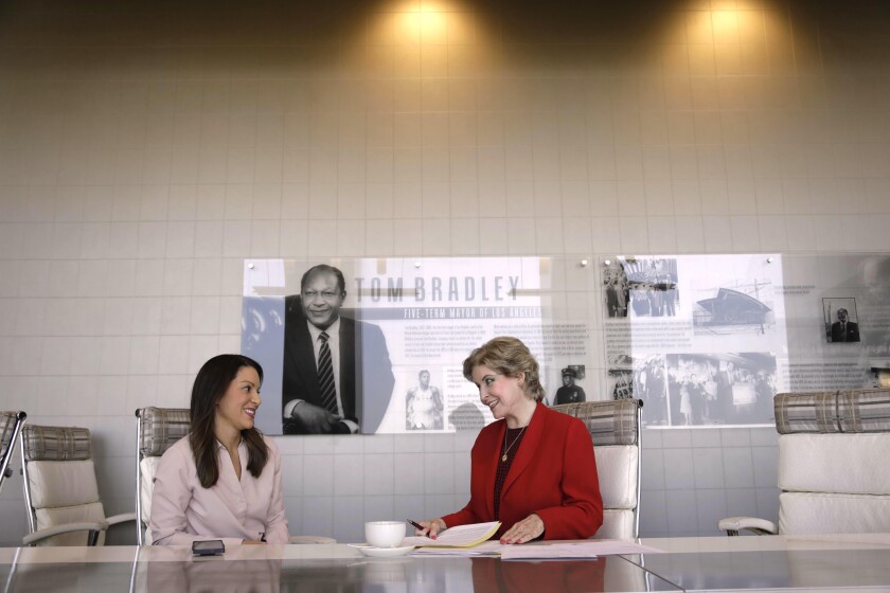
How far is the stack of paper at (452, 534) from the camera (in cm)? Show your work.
Edges: (404, 543), (496, 532)
Physical span ~ 19.8 cm
Span in the image = sqrt((496 - 404)**2 + (543 - 532)**2) = 93 px
Focal length ~ 760 px
Distance from the camera = focal length * physical span / span in the image = 760 * 19.8 / 93 = 161.8 cm
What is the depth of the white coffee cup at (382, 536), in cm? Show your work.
Edges: (364, 533), (405, 533)
Physical span ~ 7.7 cm
Span in the image = 405 - 364 = 41 px
Distance from the camera = focal length * physical span / span in the image = 760 * 7.7 / 41 = 142.7 cm
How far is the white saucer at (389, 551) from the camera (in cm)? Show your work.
Edges: (358, 550), (414, 550)
Physical span ~ 10.1 cm
Span in the image = 414 - 358 = 56 px
Distance from the camera = focal length * physical span / span in the image = 760 * 10.1 / 56 = 137.1 cm
